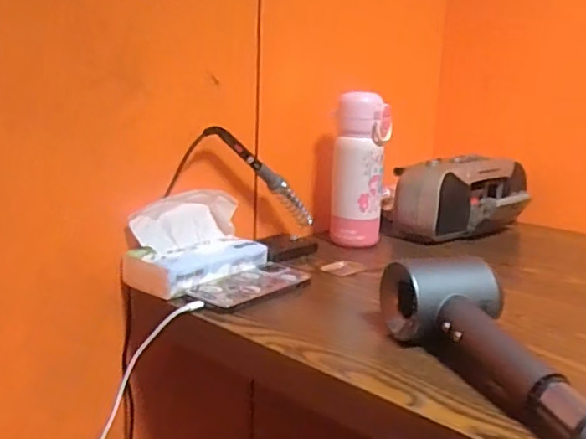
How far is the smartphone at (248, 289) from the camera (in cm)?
67.3
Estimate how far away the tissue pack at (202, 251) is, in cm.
69.2
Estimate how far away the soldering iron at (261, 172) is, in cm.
77.3
